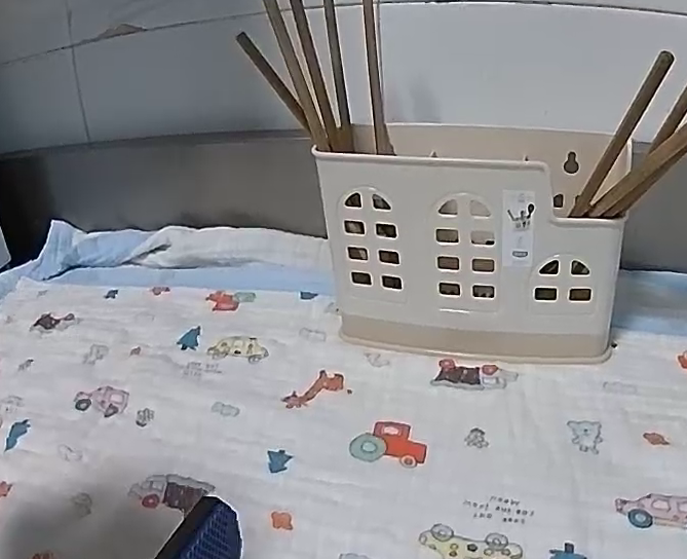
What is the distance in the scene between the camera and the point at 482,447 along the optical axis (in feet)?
1.138

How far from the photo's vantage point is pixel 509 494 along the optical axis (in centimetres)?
31.1

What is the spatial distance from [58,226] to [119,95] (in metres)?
0.161

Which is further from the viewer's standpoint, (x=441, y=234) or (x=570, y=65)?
(x=570, y=65)

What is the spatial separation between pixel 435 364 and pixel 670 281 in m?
0.209

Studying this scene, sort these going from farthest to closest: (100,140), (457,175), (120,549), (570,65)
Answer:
(100,140) → (570,65) → (457,175) → (120,549)

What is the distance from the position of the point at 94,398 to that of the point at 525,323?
31.1cm

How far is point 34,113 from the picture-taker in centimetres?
64.4

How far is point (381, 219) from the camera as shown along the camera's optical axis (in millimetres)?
396

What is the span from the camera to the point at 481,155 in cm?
41.3

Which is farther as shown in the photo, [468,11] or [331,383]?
[468,11]

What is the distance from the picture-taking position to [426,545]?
293 mm

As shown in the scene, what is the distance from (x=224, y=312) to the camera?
511 mm

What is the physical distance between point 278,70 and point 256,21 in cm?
4.9

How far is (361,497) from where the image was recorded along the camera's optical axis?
12.90 inches

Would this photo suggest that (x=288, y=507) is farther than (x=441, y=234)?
No

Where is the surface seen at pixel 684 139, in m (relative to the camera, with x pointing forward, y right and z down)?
(0.274, 0.165, -0.073)

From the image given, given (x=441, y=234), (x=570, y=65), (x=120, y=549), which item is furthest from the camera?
(x=570, y=65)

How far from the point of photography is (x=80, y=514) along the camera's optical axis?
0.337m

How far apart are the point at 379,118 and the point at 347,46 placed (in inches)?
4.89

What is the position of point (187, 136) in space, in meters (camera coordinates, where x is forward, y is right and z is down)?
(0.585, -0.153, -0.136)

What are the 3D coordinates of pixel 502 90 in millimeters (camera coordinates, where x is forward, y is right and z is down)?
(478, 122, -152)

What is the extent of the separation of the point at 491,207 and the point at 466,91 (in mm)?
168
